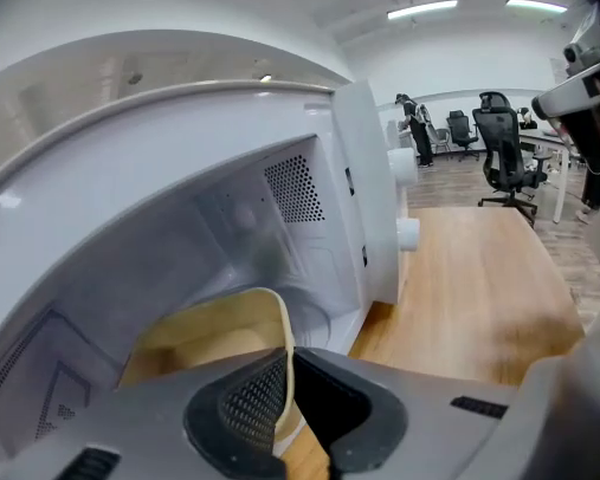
Give me the depth of the tan container seen at (207, 336). No need to be exact. -> about 14 centimeters
What depth does the camera see point (439, 151) at? No need to be exact. -> about 374 centimeters
Estimate how far from the lens point (371, 239) is. No need to be exact. -> about 18 centimeters
Tell me how far into the scene point (307, 101) sits, measured from the camera. No need to be exact. -> about 11 centimeters
is point (379, 319) behind point (372, 231) depth-wise
(yes/no) -> yes
